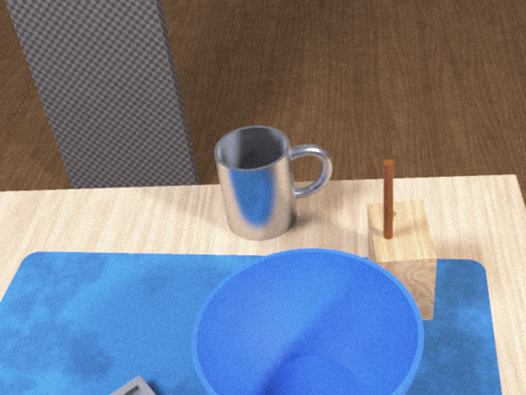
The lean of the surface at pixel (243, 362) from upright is 34 deg.
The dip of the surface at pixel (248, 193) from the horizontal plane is 90 deg.
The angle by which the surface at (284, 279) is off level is 69 deg.
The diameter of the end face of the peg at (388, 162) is 0.7 cm.
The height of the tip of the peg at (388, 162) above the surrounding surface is 7.0 cm.
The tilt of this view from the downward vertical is 50 deg.
